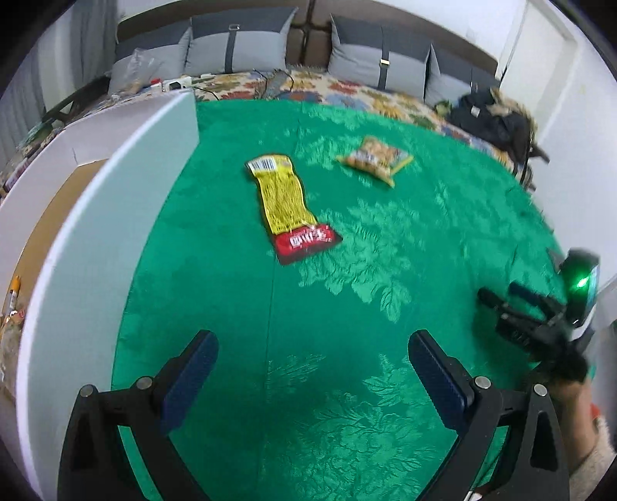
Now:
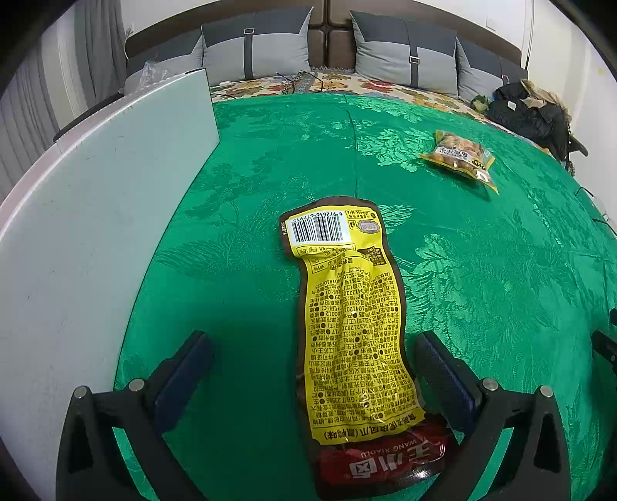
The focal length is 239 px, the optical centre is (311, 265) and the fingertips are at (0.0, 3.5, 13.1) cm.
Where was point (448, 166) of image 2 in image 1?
[357, 166]
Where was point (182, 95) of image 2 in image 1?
[177, 117]
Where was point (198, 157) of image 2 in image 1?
[185, 155]
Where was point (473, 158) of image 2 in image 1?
[379, 161]
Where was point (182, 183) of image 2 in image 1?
[174, 173]
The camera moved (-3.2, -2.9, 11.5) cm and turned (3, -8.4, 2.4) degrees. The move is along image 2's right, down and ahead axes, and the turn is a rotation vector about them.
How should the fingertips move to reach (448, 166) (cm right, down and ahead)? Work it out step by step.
Match in image 1: (357, 166)
Lens distortion: too large to triangulate
Estimated depth ≈ 19.4 cm
Right of the camera ≈ 13.7 cm
Down from the camera ≈ -9.9 cm
From the fingertips = (right, down, depth) − fingertips = (13.7, -9.9, 19.4) − (0.0, 3.5, 13.1) = (13.7, -13.4, 6.3) cm
Between the fingers? no
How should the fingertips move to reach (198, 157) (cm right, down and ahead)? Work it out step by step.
Match in image 1: (185, 155)
Lens distortion: too large to triangulate
Estimated depth ≈ 20.4 cm
Right of the camera ≈ -11.4 cm
Down from the camera ≈ -10.9 cm
From the fingertips = (right, down, depth) − fingertips = (-11.4, -10.9, 20.4) − (0.0, 3.5, 13.1) = (-11.4, -14.4, 7.3) cm
Between the fingers? no
